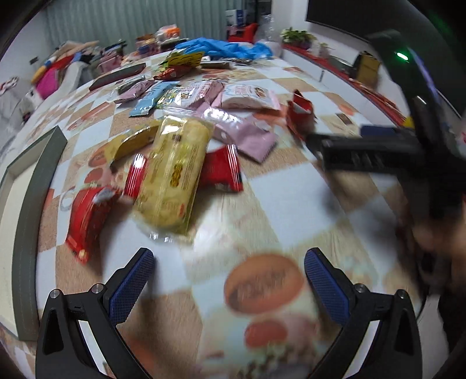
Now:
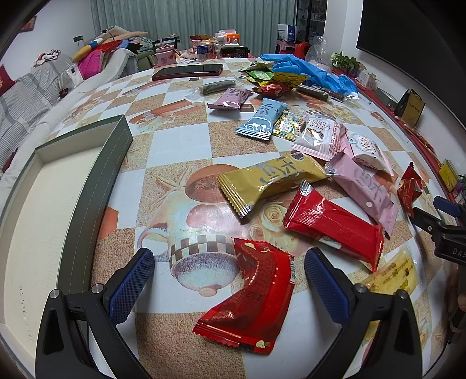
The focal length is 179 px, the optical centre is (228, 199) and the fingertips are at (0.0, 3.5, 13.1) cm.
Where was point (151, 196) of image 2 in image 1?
[71, 173]
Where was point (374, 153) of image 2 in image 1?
[247, 94]
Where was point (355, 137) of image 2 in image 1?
[230, 87]
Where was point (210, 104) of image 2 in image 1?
[116, 101]
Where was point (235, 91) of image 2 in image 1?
[137, 84]
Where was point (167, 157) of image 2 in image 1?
[83, 146]
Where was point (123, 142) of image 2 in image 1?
[58, 145]
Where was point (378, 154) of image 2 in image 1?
[257, 94]
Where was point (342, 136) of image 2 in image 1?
[219, 91]
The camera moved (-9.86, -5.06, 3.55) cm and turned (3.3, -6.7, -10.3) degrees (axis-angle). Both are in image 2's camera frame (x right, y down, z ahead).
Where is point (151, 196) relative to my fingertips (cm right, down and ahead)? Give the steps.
Same point in image 1: (71, 173)
Lens distortion: too large to triangulate
Depth by eye ~ 13.8 cm
Right of the camera ~ -6.4 cm
Down from the camera ~ -0.2 cm
From the fingertips = (right, down, depth) - fingertips = (-6.4, -0.2, 13.8) - (0.0, 3.5, 13.1) = (-6.4, -3.7, 0.7) cm
Would closing now pinch that exact spot? no
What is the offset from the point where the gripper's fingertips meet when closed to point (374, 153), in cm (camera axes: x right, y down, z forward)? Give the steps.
Same point in image 1: (247, 94)
Lens distortion: too large to triangulate
Depth by eye ~ 14.5 cm
Right of the camera ~ 16.2 cm
Down from the camera ~ -5.1 cm
From the fingertips = (right, down, depth) - fingertips = (16.2, -5.1, 14.5) - (0.0, 3.5, 13.1) = (16.2, -8.6, 1.4) cm
Would closing now pinch that exact spot? no
